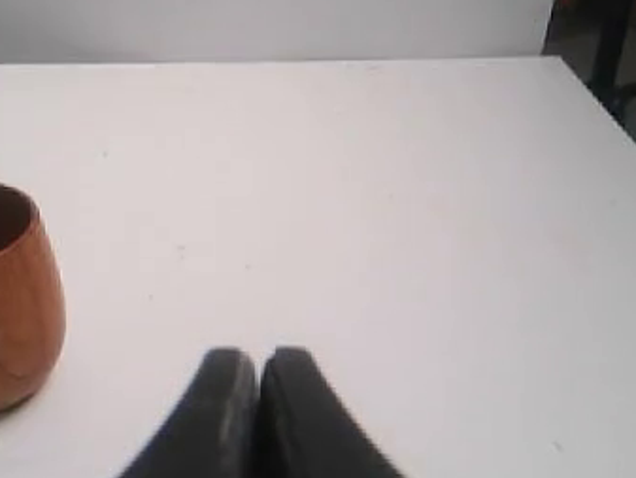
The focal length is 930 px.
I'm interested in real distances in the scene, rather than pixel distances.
Operator: Give me the direct distance from point [210, 189] to point [442, 216]. Tell me briefly.
Robot: approx 5.2 in
Operator: Give me the depth of point [370, 284]. Tell me briefly.
Robot: Estimated at 18.4 in.
Operator: how about point [210, 189], is it farther than 50 in from the camera
Robot: no
Operator: What depth does the camera see point [442, 216] at? Tell me briefly.
Robot: That's 20.8 in.
